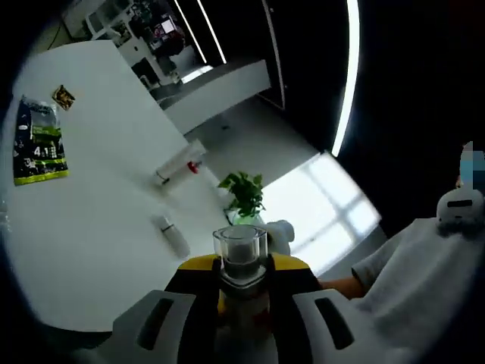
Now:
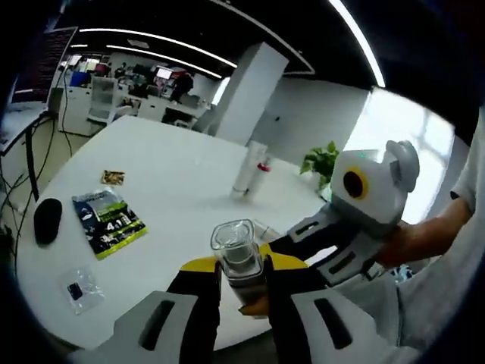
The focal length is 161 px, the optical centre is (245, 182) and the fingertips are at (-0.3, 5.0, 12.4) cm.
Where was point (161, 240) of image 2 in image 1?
[75, 190]
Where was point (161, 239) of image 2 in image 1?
[76, 190]
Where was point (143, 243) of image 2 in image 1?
[58, 185]
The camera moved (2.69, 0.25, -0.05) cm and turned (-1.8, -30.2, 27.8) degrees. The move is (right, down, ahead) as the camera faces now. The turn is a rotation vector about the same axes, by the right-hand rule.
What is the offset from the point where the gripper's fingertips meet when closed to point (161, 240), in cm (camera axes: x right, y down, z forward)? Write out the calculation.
In image 1: (75, 190)
Lens distortion: too large to triangulate
Depth by eye ≈ 24.2 cm
Right of the camera ≈ -14.8 cm
Down from the camera ≈ 10.1 cm
Offset = (right, down, depth) - fingertips = (-14.8, 10.1, 24.2) - (-0.3, 5.0, 12.4) = (-14.5, 5.1, 11.8) cm
Would closing now pinch that exact spot? no
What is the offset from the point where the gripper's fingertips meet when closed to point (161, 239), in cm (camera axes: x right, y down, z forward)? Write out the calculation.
In image 1: (76, 190)
Lens distortion: too large to triangulate
Depth by eye ≈ 24.5 cm
Right of the camera ≈ -14.8 cm
Down from the camera ≈ 10.1 cm
Offset = (right, down, depth) - fingertips = (-14.8, 10.1, 24.5) - (-0.3, 5.0, 12.4) = (-14.5, 5.1, 12.1) cm
Would closing now pinch that exact spot? no
